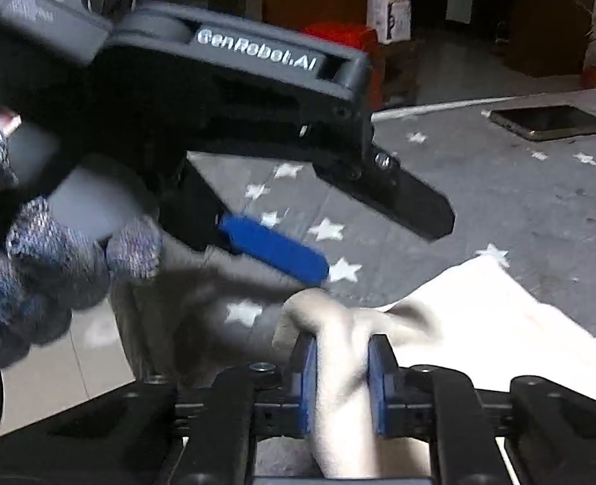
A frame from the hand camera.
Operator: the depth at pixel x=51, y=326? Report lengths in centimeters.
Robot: Roughly 14.5 cm.
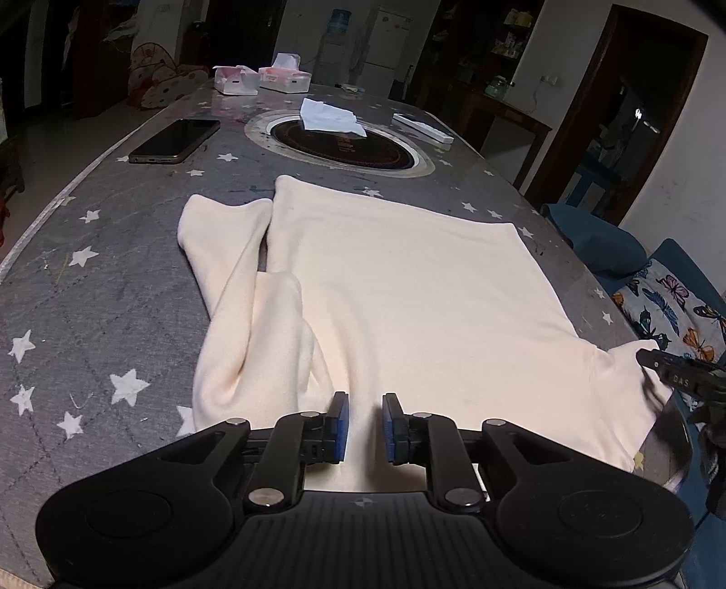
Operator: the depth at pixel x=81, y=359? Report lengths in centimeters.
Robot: Roughly 14.4 cm.
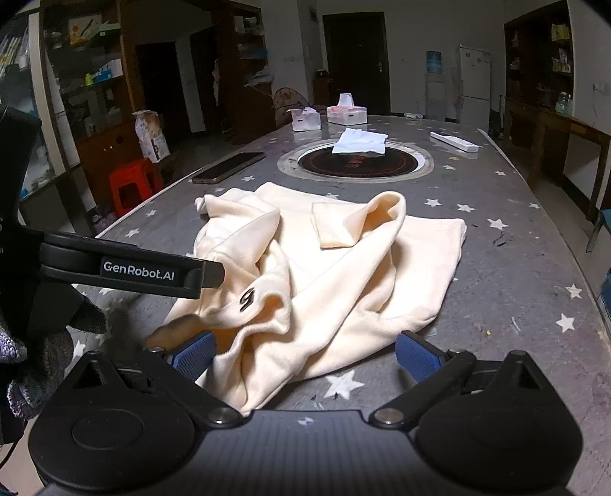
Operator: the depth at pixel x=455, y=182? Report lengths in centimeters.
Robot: Roughly 40.6 cm.
